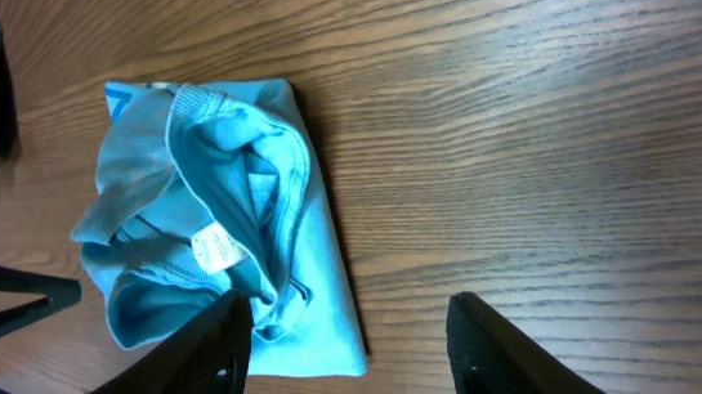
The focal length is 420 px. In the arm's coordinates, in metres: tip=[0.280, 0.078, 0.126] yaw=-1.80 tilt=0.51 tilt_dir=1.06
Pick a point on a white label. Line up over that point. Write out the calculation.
White label: at (218, 251)
Where the gripper would land: (479, 162)
Gap right in the image ≈ -0.129 m
Gap up in the image ≈ -0.059 m
Image right, in the arm's axes = (cos(yaw), sin(yaw)) = (cos(-1.80), sin(-1.80)) = (-0.227, -0.974)
Image up, in the arm's axes = (-sin(yaw), cos(yaw)) = (0.974, -0.227)
Move = gap right × image right + gap up × image up = -0.129 × (-0.227, -0.974) + (-0.059) × (0.974, -0.227) = (-0.028, 0.139) m
Target = tip + move = (0.280, 0.078) + (-0.028, 0.139) = (0.252, 0.217) m
Length of the move = √((-0.028)² + 0.139²) = 0.142 m
Lined up to begin with (within 0.02 m)? 0.142 ≥ 0.02, so no
